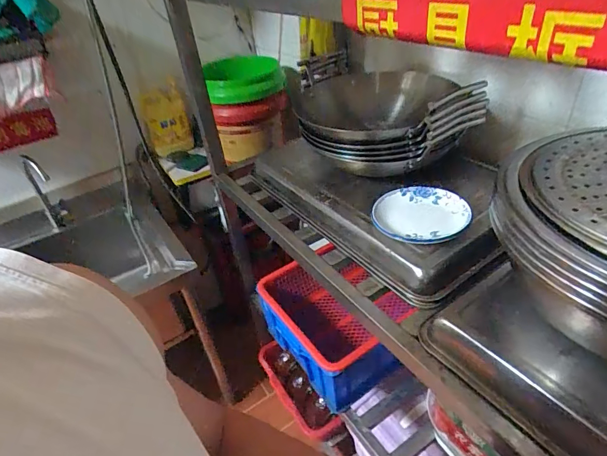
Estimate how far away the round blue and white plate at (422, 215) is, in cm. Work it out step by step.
Endpoints: (371, 214), (472, 214)
Physical size ~ 17.4 cm
Size in the image = 472 - 371 = 101 px
Focal length ~ 390 px
Depth = focal length * physical size / size in the image = 390 * 17.4 / 101 = 67.2 cm
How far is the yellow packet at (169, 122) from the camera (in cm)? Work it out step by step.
Endpoints: (167, 78), (188, 151)
Physical size ~ 24.8 cm
Size in the image = sqrt((188 - 167)**2 + (151 - 78)**2) = 76 px
Depth = focal length * physical size / size in the image = 390 * 24.8 / 76 = 127.3 cm
